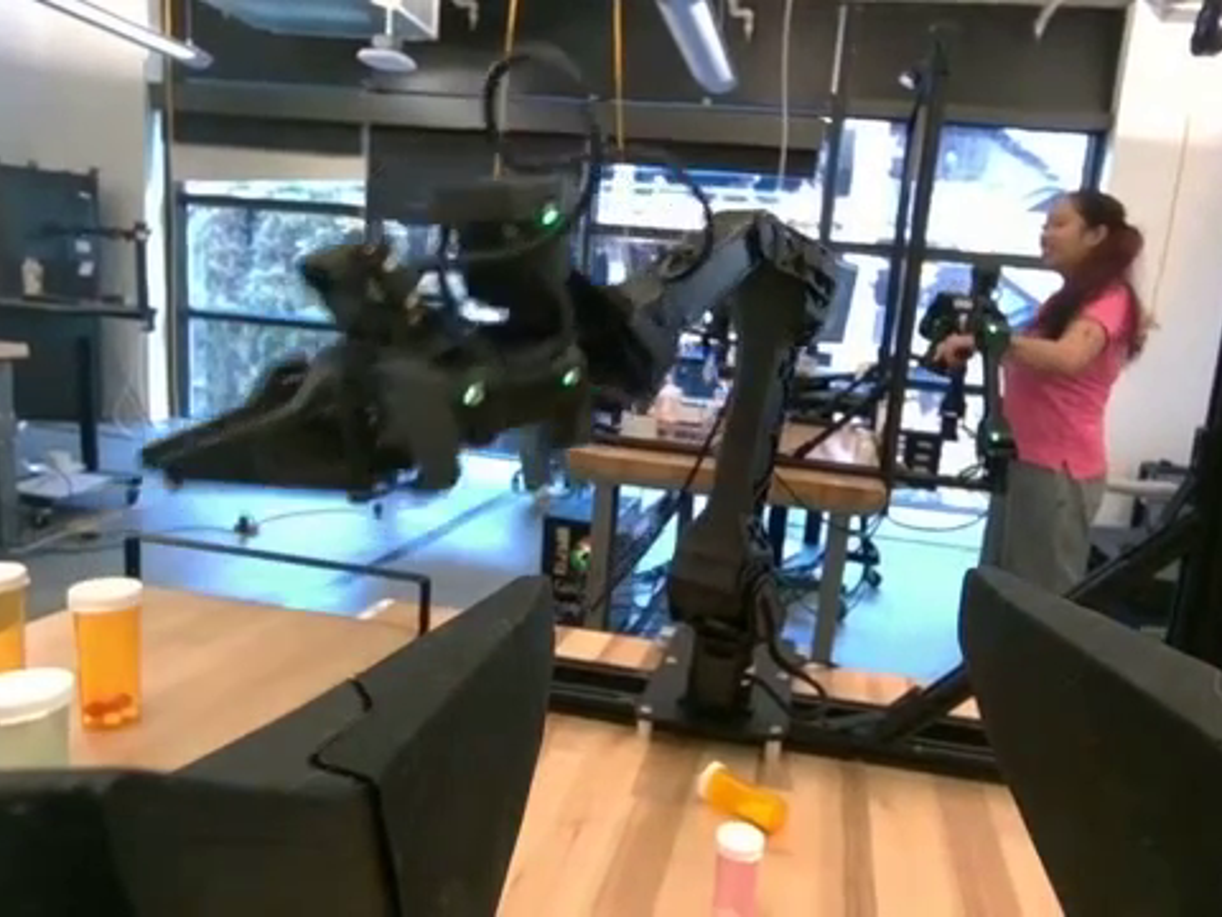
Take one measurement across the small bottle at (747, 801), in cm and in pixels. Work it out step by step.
Physical size ≈ 6.5 cm
Edge pixels: (702, 776), (782, 821)
Size in the image = sqrt((782 - 702)^2 + (821 - 776)^2) = 92 px
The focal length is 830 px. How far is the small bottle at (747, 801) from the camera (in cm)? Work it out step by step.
Distance = focal length * physical size / size in the image = 830 * 6.5 / 92 = 58.6 cm
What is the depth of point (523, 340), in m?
0.430
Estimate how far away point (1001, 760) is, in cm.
9.5
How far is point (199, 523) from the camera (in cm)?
360.4
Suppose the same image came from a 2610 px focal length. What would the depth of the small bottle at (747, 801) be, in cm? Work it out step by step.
Distance = focal length * physical size / size in the image = 2610 * 6.5 / 92 = 184.4 cm
